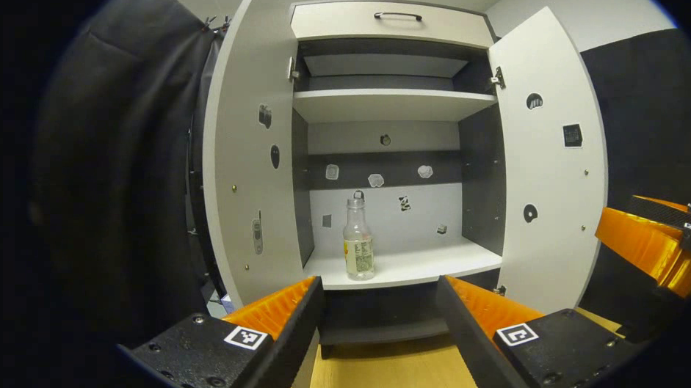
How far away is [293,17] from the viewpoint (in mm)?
394

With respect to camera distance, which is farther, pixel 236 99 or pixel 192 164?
pixel 192 164

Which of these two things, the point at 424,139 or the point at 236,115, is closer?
the point at 236,115

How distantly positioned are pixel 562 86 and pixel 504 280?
47.3 centimetres

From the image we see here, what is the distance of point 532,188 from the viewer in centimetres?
33.3

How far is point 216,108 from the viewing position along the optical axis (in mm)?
179

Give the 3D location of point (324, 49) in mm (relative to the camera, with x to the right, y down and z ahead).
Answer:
(-63, -389, 463)

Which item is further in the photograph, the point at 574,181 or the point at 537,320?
the point at 574,181

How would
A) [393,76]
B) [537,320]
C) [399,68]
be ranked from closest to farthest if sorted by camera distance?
1. [537,320]
2. [399,68]
3. [393,76]

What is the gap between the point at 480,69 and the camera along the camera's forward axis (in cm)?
44.8

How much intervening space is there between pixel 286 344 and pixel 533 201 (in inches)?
17.78

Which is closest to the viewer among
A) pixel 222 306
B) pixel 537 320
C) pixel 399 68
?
pixel 537 320

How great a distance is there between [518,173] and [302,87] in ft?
1.805

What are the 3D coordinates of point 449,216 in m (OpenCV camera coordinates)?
(0.330, 0.088, 0.696)

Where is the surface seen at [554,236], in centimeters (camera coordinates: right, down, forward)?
(34.3, 9.2, 27.1)

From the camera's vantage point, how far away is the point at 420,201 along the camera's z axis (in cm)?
69.5

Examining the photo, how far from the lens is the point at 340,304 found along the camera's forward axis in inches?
26.91

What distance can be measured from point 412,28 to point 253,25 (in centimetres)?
37.0

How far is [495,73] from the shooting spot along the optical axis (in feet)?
1.268

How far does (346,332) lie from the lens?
0.529m

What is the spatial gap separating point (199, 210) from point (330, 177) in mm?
494

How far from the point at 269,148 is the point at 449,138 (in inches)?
22.54

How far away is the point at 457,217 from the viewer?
2.279 ft
